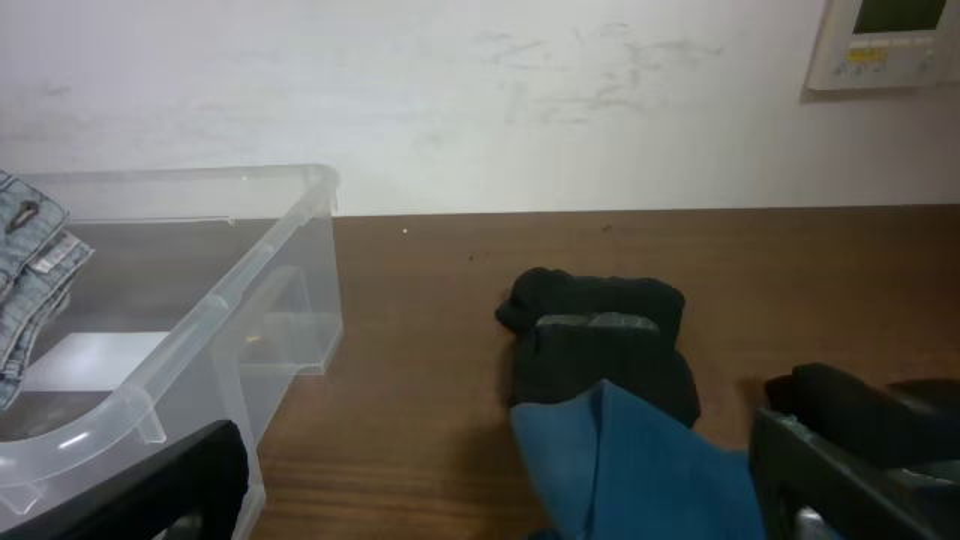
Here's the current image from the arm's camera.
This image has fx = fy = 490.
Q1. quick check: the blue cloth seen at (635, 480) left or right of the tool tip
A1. right

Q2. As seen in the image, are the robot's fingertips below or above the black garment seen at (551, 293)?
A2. below

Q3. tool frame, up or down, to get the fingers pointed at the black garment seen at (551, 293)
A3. down

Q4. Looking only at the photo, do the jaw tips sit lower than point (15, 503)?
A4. no

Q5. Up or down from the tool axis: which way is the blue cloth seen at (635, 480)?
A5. down

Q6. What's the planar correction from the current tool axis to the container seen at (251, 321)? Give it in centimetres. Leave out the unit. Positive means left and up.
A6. (13.1, -7.4)

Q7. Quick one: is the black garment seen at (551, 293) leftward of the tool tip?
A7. no

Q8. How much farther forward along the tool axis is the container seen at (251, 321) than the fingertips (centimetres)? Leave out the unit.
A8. 17.0

